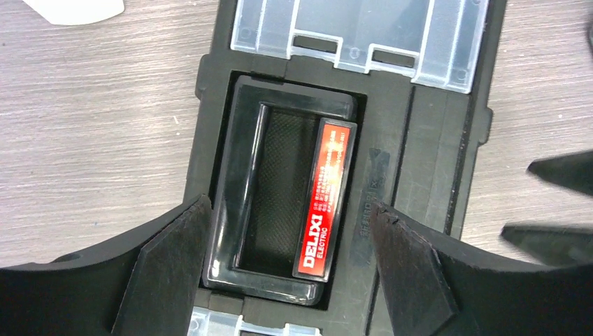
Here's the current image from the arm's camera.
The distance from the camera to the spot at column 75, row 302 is 5.7 cm.
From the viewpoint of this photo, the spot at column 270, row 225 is 18.1 cm away.
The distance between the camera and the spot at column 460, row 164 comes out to 17.4 cm.
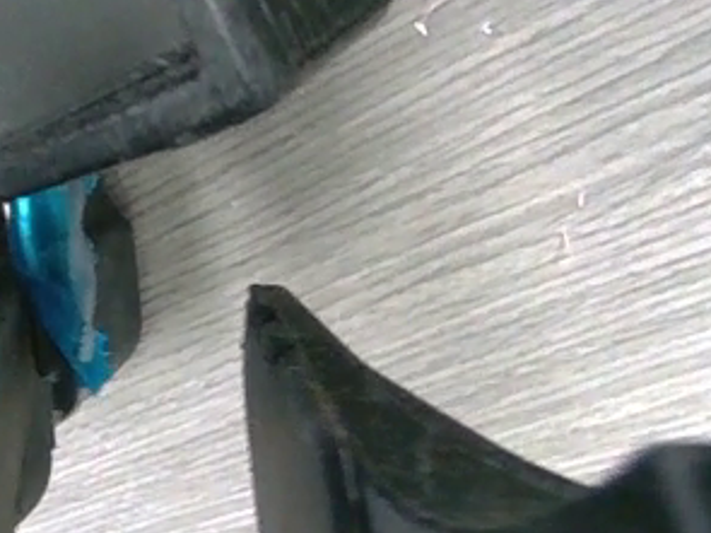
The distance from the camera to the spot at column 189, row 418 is 28.3 cm.
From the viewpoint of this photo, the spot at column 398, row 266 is 25.2 cm away.
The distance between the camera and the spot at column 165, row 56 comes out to 7.5 cm.
